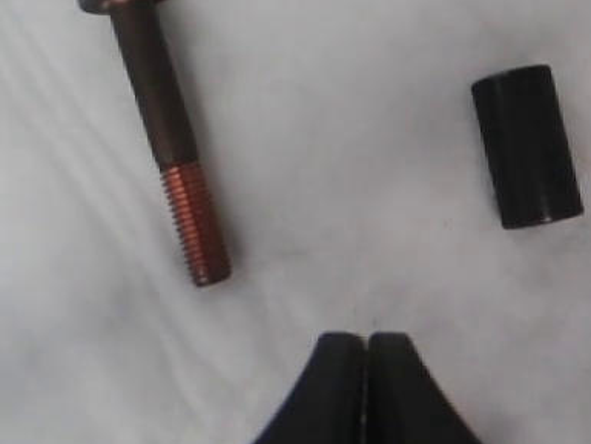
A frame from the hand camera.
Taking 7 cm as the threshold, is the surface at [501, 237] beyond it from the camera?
Yes
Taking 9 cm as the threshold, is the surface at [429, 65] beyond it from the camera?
Yes
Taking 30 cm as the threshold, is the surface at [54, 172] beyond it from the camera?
No
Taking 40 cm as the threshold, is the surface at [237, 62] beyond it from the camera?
No
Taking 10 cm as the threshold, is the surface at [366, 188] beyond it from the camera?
Yes
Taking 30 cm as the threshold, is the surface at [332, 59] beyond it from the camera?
No
